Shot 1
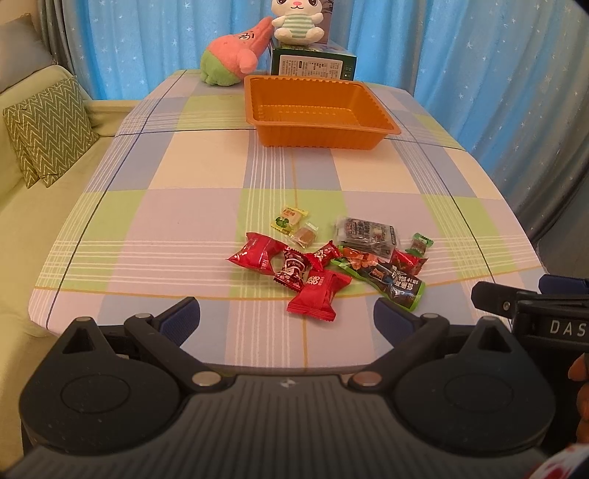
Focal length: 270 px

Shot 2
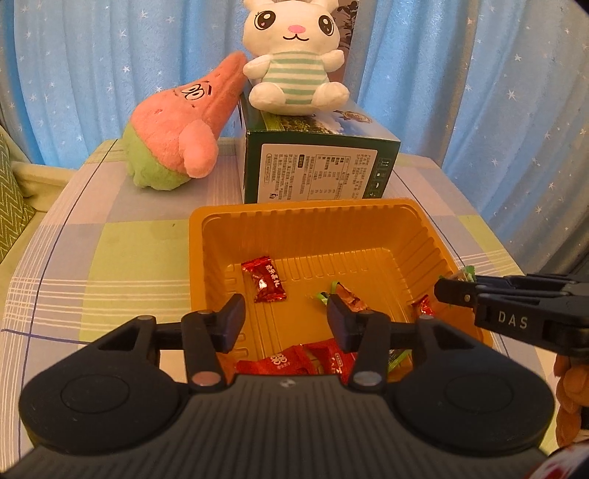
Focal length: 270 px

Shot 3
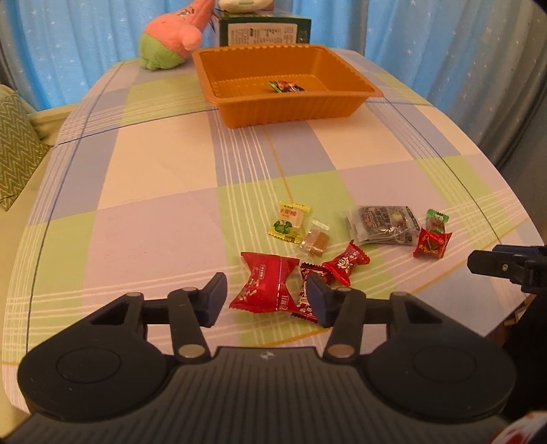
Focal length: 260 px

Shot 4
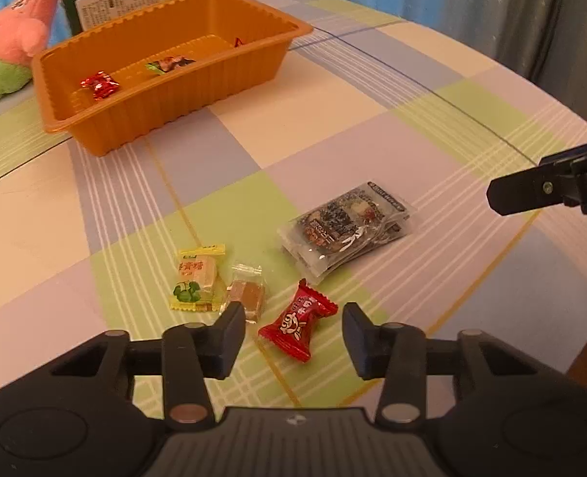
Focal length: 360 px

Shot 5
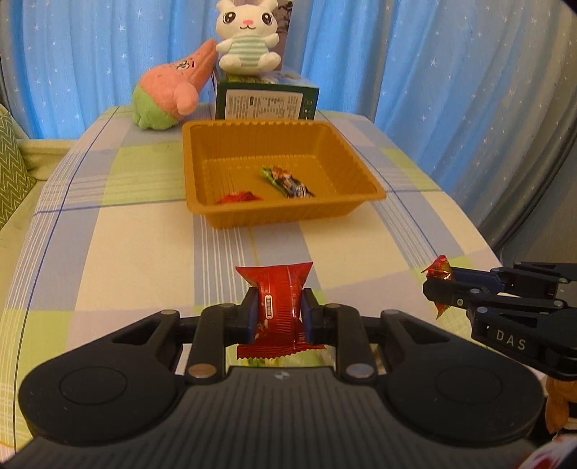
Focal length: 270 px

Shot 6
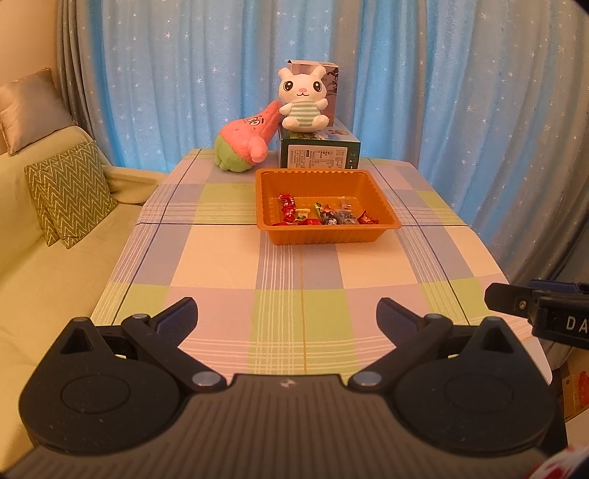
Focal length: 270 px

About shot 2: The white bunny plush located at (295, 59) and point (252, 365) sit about 31.4 centimeters from each other.
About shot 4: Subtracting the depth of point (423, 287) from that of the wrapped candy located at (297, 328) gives -3.0 centimeters.
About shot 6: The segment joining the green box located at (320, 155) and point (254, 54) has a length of 54.7 centimeters.
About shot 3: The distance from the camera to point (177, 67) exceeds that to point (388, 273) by 27.2 centimeters.
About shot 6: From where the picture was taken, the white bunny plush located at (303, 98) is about 61.6 centimeters away.
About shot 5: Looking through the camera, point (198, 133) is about 40.5 centimeters away.
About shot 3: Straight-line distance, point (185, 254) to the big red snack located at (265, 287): 8.8 centimeters.
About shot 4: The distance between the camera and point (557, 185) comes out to 12.5 centimeters.
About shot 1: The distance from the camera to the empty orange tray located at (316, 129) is 42.2 centimeters.
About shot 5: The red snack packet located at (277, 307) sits 13.7 centimeters from the camera.
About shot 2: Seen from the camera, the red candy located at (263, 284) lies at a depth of 27.4 centimeters.
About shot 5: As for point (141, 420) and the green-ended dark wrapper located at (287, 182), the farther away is the green-ended dark wrapper located at (287, 182).
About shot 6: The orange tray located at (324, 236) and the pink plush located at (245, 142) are 35.6 centimeters apart.
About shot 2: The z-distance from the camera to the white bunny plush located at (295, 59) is 26.6 centimeters.
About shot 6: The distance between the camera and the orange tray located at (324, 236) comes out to 50.5 centimeters.
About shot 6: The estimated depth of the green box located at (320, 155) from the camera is 66.3 centimeters.
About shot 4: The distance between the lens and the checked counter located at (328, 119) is 31.7 centimeters.
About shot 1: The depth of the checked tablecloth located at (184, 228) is 32.8 centimeters.
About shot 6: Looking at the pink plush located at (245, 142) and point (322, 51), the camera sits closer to the pink plush located at (245, 142).
